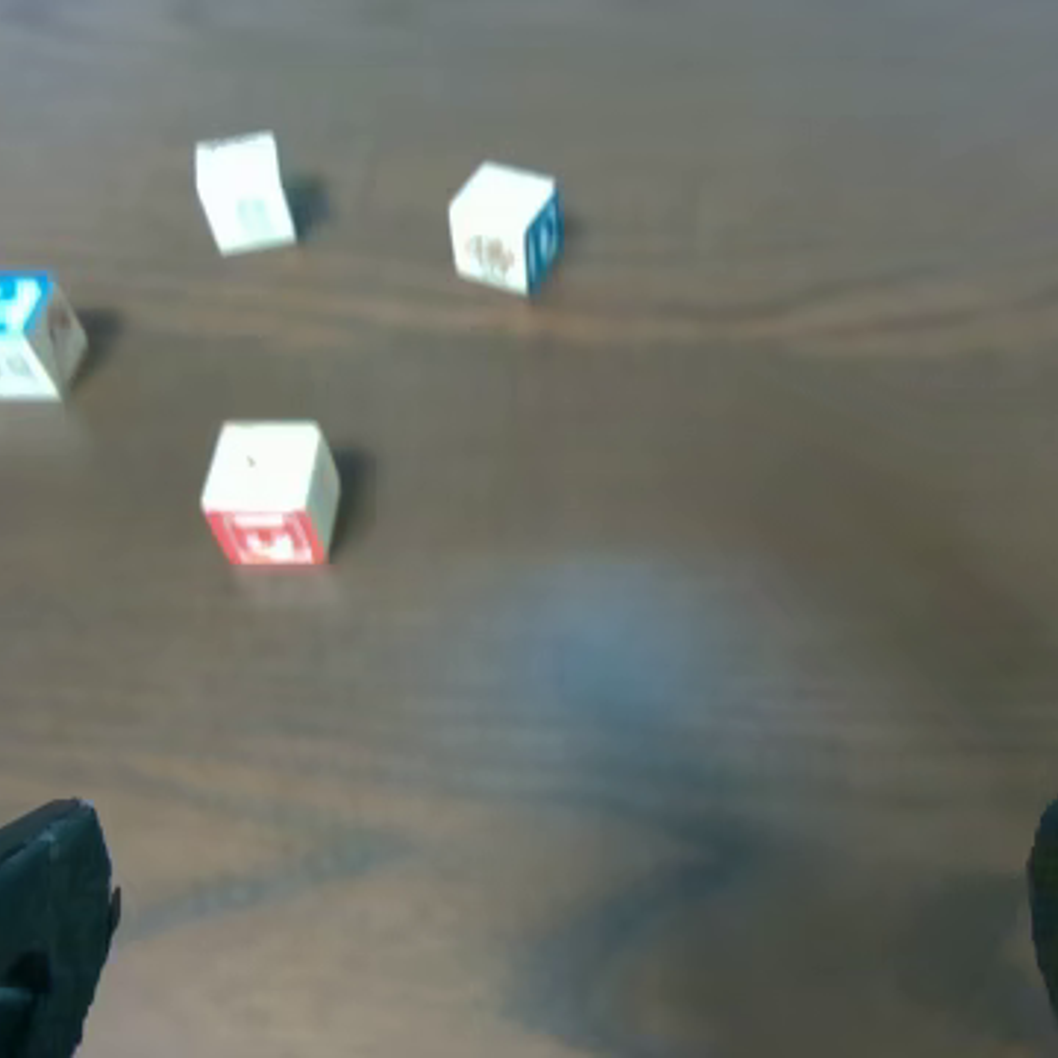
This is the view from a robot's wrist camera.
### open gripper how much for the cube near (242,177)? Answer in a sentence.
Width-wise, the cube near (242,177) comes in at 3.1 centimeters.

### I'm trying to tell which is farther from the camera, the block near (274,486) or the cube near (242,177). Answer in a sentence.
Of the block near (274,486) and the cube near (242,177), the more remote from the camera is the cube.

